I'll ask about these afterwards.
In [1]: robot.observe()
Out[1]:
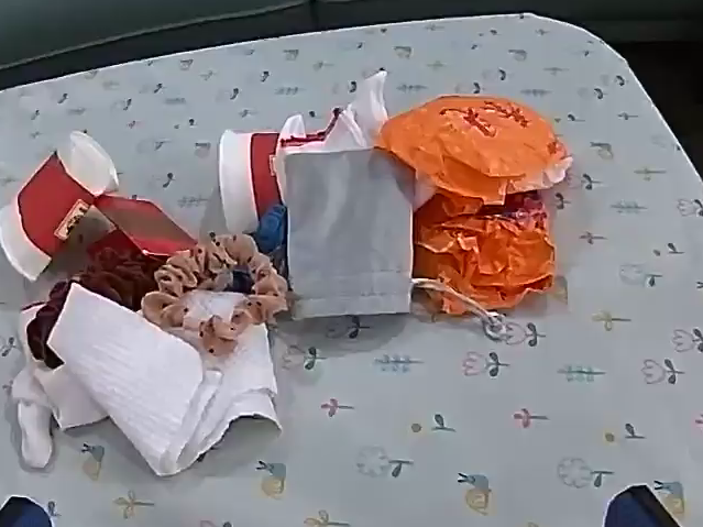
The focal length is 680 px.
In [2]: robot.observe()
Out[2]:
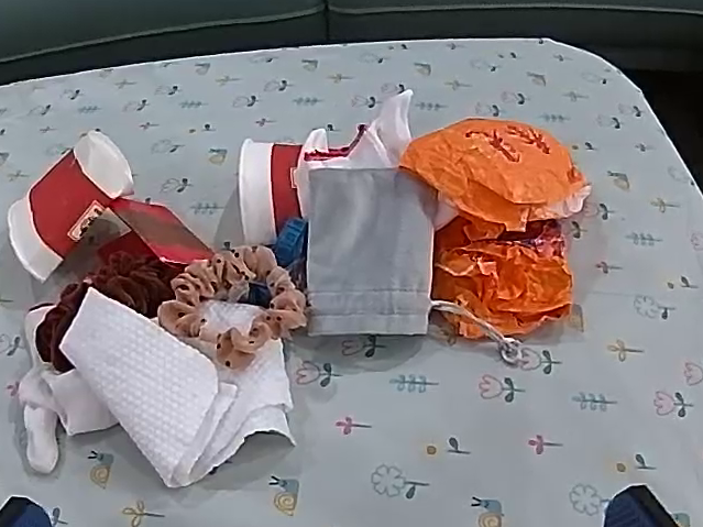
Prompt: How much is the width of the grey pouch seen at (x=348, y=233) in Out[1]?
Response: 0.07 m

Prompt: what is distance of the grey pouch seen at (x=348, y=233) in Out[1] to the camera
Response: 0.37 m

